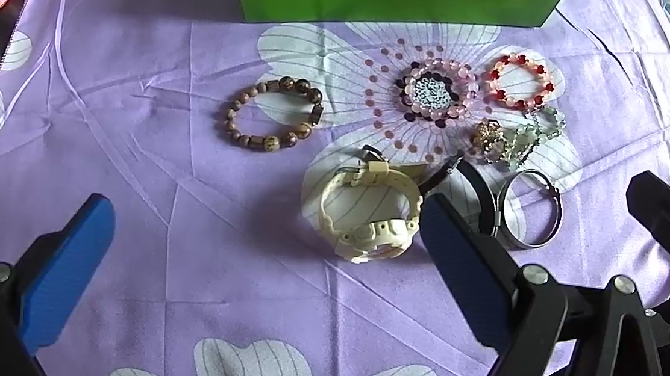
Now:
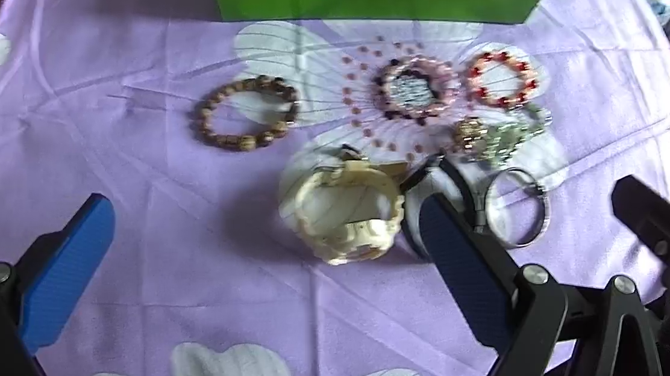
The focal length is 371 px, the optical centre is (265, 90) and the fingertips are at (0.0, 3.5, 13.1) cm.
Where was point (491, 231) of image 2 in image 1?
[506, 232]
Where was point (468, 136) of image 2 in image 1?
[486, 138]
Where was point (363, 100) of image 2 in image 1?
[385, 102]
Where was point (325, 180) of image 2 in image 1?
[347, 180]
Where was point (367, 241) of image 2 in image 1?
[388, 240]
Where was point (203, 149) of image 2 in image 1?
[228, 149]
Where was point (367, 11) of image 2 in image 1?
[388, 13]
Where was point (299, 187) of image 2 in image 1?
[321, 187]
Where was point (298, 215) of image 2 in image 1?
[321, 214]
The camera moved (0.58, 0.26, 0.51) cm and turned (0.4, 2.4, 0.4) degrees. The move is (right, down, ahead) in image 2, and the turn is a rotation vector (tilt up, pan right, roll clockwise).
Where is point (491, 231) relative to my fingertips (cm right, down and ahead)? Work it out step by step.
In image 1: (506, 232)
Lens distortion: too large to triangulate
Depth by eye ≈ 20.5 cm
Right of the camera ≈ 15.4 cm
Down from the camera ≈ 9.7 cm
From the fingertips = (right, down, depth) − fingertips = (15.4, 9.7, 20.5) − (0.0, 3.5, 13.1) = (15.4, 6.2, 7.4) cm
Would closing now pinch that exact spot? no
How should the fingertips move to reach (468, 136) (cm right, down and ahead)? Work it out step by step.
In image 1: (486, 138)
Lens distortion: too large to triangulate
Depth by eye ≈ 22.6 cm
Right of the camera ≈ 13.9 cm
Down from the camera ≈ 3.2 cm
From the fingertips = (right, down, depth) − fingertips = (13.9, 3.2, 22.6) − (0.0, 3.5, 13.1) = (13.9, -0.3, 9.5) cm
Would closing now pinch that exact spot? no
